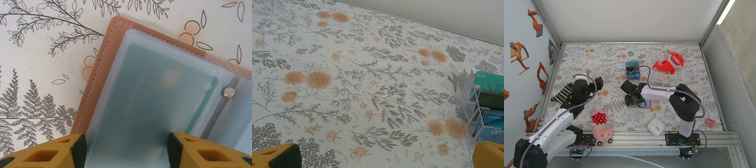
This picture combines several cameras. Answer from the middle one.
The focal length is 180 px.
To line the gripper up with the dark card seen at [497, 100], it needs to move 8.0 inches right.
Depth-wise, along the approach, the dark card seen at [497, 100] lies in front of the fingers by 8.3 inches.
